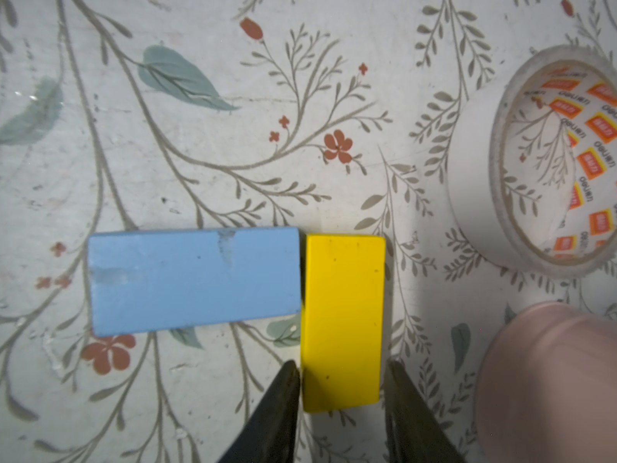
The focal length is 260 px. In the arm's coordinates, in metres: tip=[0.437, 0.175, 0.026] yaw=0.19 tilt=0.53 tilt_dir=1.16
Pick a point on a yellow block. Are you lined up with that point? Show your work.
Yellow block: pixel (344, 320)
Spot straight below the gripper: (344, 373)
Gap right in the picture ≈ -0.001 m
Gap up in the picture ≈ 0.018 m
Picture right, in the arm's axes = (cos(yaw), sin(yaw)) = (cos(0.19), sin(0.19)) = (0.982, 0.189)
Picture up, in the arm's axes = (-sin(yaw), cos(yaw)) = (-0.189, 0.982)
Move = gap right × picture right + gap up × picture up = -0.001 × (0.982, 0.189) + 0.018 × (-0.189, 0.982) = (-0.004, 0.017) m
New position = tip + move = (0.437, 0.175) + (-0.004, 0.017) = (0.433, 0.192) m
Length of the move = √((-0.004)² + 0.017²) = 0.017 m
Lined up (within 0.02 m)? 0.017 < 0.02, so yes
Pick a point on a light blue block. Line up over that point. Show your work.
Light blue block: pixel (194, 279)
Spot straight below the gripper: (344, 373)
Gap right in the picture ≈ -0.049 m
Gap up in the picture ≈ 0.036 m
Picture right, in the arm's axes = (cos(yaw), sin(yaw)) = (cos(0.19), sin(0.19)) = (0.982, 0.189)
Picture up, in the arm's axes = (-sin(yaw), cos(yaw)) = (-0.189, 0.982)
Move = gap right × picture right + gap up × picture up = -0.049 × (0.982, 0.189) + 0.036 × (-0.189, 0.982) = (-0.055, 0.026) m
New position = tip + move = (0.437, 0.175) + (-0.055, 0.026) = (0.382, 0.201) m
Length of the move = √((-0.055)² + 0.026²) = 0.061 m
Lined up already (within 0.02 m)? 0.061 ≥ 0.02, so no
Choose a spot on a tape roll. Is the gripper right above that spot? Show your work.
Tape roll: pixel (546, 159)
Spot straight below the gripper: (344, 373)
Gap right in the picture ≈ 0.116 m
Gap up in the picture ≈ 0.084 m
Picture right, in the arm's axes = (cos(yaw), sin(yaw)) = (cos(0.19), sin(0.19)) = (0.982, 0.189)
Picture up, in the arm's axes = (-sin(yaw), cos(yaw)) = (-0.189, 0.982)
Move = gap right × picture right + gap up × picture up = 0.116 × (0.982, 0.189) + 0.084 × (-0.189, 0.982) = (0.098, 0.104) m
New position = tip + move = (0.437, 0.175) + (0.098, 0.104) = (0.535, 0.279) m
Length of the move = √(0.098² + 0.104²) = 0.143 m
Lined up (within 0.02 m)? 0.143 ≥ 0.02, so no
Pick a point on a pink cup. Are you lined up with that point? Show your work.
Pink cup: pixel (587, 381)
Spot straight below the gripper: (344, 373)
Gap right in the picture ≈ 0.087 m
Gap up in the picture ≈ -0.002 m
Picture right, in the arm's axes = (cos(yaw), sin(yaw)) = (cos(0.19), sin(0.19)) = (0.982, 0.189)
Picture up, in the arm's axes = (-sin(yaw), cos(yaw)) = (-0.189, 0.982)
Move = gap right × picture right + gap up × picture up = 0.087 × (0.982, 0.189) + (-0.002) × (-0.189, 0.982) = (0.086, 0.014) m
New position = tip + move = (0.437, 0.175) + (0.086, 0.014) = (0.523, 0.189) m
Length of the move = √(0.086² + 0.014²) = 0.087 m
Lined up (within 0.02 m)? 0.087 ≥ 0.02, so no
